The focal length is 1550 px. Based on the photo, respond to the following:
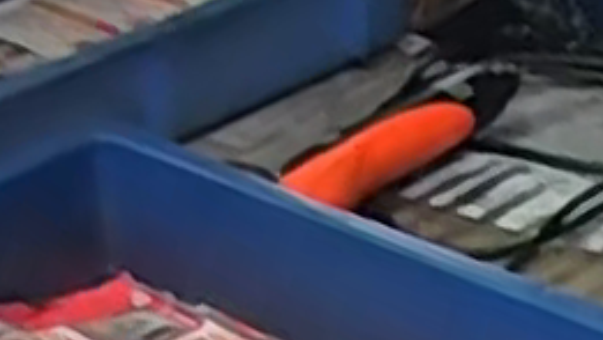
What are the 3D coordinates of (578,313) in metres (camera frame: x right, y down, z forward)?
(0.096, 0.050, 0.552)

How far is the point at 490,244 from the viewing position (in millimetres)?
726

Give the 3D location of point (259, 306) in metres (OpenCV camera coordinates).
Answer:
(-0.018, 0.058, 0.658)

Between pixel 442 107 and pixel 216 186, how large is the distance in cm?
18.9

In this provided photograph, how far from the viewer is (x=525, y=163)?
31.87 inches

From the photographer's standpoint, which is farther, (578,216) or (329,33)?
(329,33)

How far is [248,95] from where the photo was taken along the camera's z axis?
2.811ft

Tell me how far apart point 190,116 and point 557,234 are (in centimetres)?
20.7

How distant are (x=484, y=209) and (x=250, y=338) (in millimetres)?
160

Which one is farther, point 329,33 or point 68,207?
point 329,33

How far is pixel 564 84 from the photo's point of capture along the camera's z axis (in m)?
0.86

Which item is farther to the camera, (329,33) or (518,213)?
(329,33)

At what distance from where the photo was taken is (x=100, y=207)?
0.68m

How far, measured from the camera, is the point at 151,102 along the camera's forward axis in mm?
793

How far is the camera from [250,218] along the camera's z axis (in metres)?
0.63

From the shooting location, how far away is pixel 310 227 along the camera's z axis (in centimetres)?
61.4

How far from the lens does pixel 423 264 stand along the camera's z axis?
586 millimetres

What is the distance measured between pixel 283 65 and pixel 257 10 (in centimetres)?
5.1

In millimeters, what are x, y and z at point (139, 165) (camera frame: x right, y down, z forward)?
(-67, -2, 643)

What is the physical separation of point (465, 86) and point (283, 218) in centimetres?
22.5

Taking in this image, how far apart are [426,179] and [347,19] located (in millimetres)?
137
